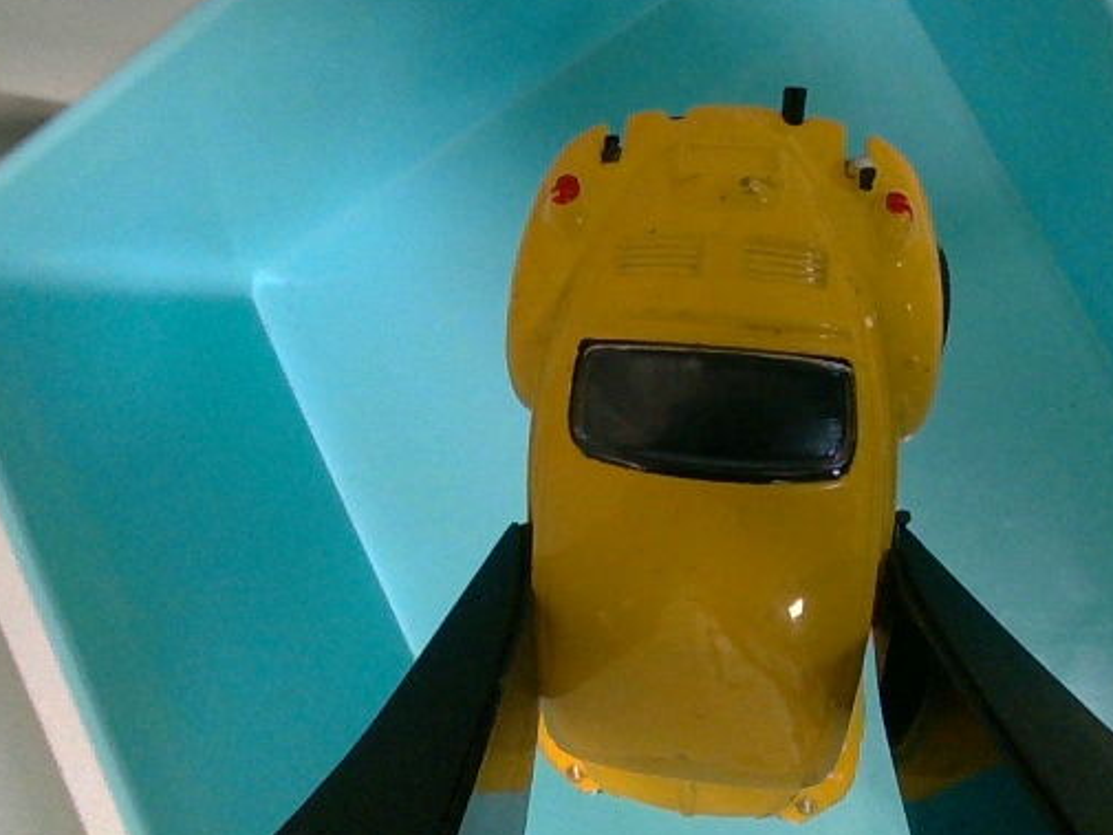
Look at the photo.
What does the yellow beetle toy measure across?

1.4 inches

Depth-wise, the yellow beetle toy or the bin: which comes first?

the yellow beetle toy

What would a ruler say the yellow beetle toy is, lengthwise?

2.9 inches

